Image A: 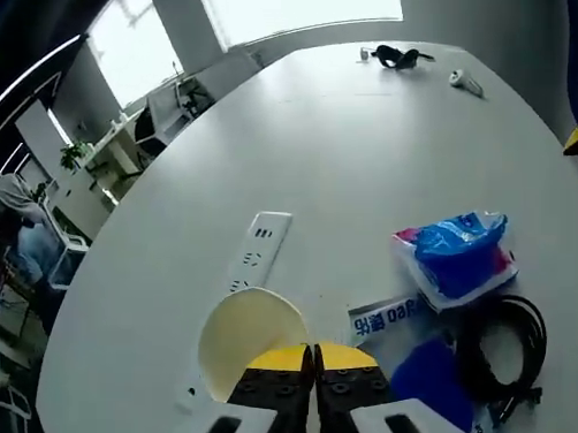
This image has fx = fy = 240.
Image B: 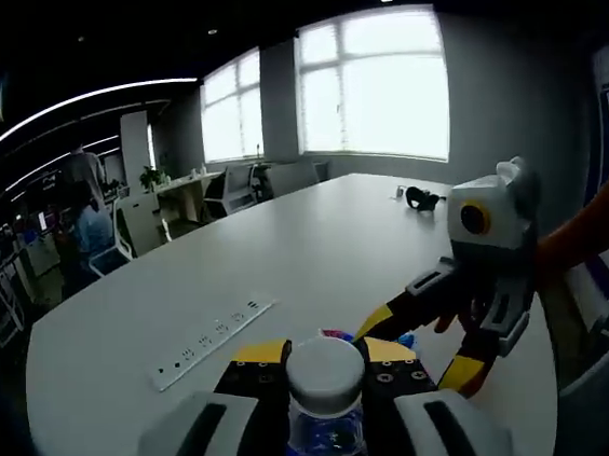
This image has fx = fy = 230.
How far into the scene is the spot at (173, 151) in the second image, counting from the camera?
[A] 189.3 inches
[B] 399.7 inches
[A] 189.3 inches
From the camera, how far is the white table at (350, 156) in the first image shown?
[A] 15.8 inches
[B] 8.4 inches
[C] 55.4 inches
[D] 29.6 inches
[A] 15.8 inches
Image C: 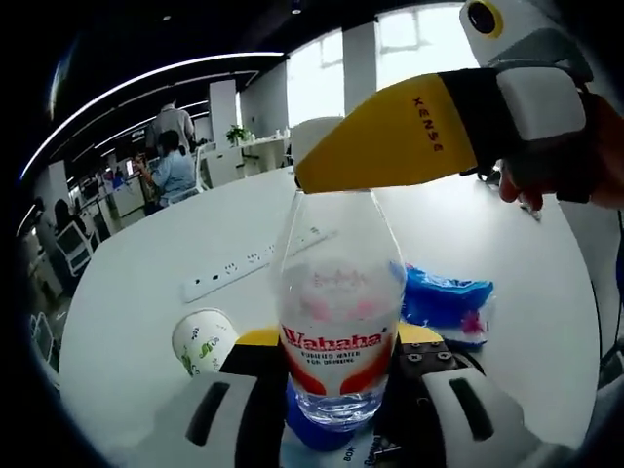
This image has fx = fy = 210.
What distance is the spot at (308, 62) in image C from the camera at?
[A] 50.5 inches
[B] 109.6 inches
[B] 109.6 inches
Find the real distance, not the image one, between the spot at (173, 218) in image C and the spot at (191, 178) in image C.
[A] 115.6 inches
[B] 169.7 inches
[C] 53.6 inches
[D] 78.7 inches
[C] 53.6 inches
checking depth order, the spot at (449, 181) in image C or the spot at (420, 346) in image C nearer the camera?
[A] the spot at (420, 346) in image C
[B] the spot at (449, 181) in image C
[A] the spot at (420, 346) in image C
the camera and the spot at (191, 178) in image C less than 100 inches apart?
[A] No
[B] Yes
[B] Yes
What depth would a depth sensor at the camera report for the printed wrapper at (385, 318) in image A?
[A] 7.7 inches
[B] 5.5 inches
[A] 7.7 inches
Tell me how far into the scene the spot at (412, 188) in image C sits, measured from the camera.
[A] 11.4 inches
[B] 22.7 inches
[B] 22.7 inches
